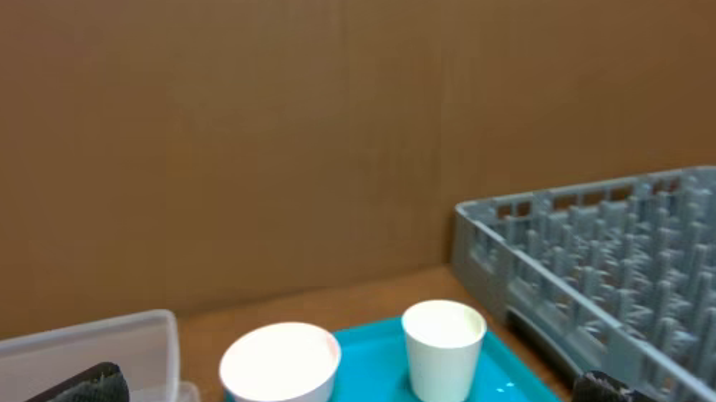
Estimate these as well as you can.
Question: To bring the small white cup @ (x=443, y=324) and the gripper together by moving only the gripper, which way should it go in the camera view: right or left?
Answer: right

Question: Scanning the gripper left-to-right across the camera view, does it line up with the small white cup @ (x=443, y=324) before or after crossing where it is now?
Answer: after

